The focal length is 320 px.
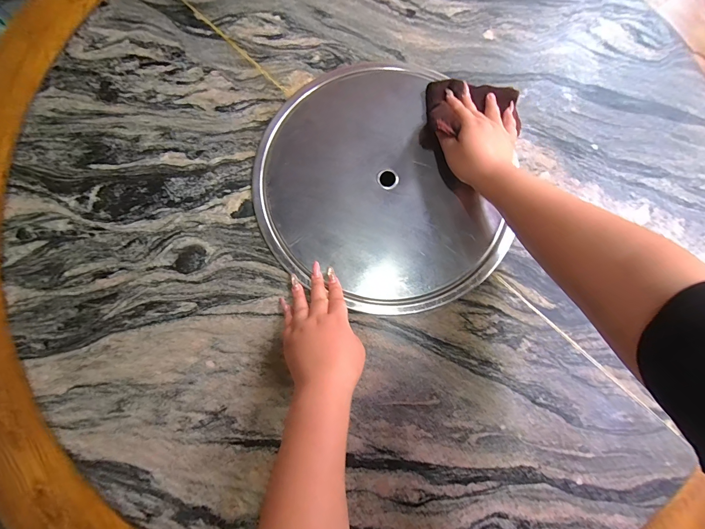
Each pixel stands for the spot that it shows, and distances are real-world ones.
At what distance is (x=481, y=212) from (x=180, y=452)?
0.516 metres

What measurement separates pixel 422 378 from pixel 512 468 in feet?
0.514

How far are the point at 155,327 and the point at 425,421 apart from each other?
37.9 cm

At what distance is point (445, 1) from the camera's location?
52.7 cm

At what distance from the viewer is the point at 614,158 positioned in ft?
1.614

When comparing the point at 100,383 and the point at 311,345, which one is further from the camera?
the point at 100,383

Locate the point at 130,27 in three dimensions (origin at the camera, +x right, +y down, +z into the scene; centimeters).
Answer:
(-35.6, -38.0, 51.3)

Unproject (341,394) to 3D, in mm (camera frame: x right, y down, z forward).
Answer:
(-11, 134, 330)

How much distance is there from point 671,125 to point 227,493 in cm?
83.3

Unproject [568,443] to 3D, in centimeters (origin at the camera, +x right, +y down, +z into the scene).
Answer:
(28.1, 23.3, 41.6)

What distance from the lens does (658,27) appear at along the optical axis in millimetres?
530

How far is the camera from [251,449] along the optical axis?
40.5cm

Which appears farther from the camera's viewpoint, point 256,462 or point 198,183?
point 198,183

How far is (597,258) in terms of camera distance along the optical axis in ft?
0.942

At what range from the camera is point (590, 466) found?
41.2 cm

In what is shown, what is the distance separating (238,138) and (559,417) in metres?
0.595

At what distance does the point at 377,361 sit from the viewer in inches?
16.83

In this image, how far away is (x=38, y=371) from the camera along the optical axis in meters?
0.415

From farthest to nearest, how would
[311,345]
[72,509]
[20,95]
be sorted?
1. [20,95]
2. [72,509]
3. [311,345]

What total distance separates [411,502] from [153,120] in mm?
642

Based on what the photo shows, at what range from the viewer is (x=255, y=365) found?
0.422m

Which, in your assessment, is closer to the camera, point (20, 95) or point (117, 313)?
point (117, 313)

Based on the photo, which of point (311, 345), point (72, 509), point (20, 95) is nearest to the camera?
point (311, 345)
